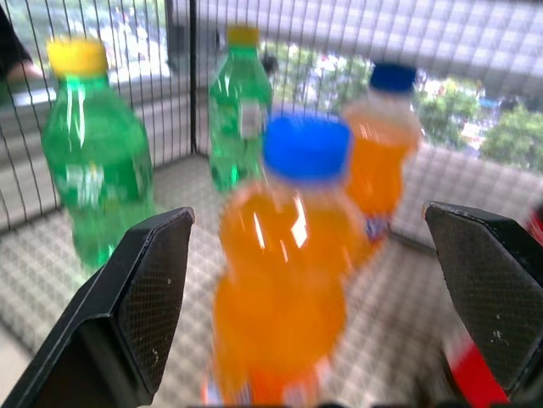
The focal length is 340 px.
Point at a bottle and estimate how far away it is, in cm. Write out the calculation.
Pixel: (95, 144)
Edges: (47, 163), (144, 131)
Span in pixels = √((144 - 47)² + (163 - 131)²) = 102 px
Physical span ≈ 6.1 cm
Distance = focal length × physical span / span in pixels = 340 × 6.1 / 102 = 20.3 cm
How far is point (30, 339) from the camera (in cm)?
21.2
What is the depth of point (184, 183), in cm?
39.0
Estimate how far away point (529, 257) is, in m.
0.067
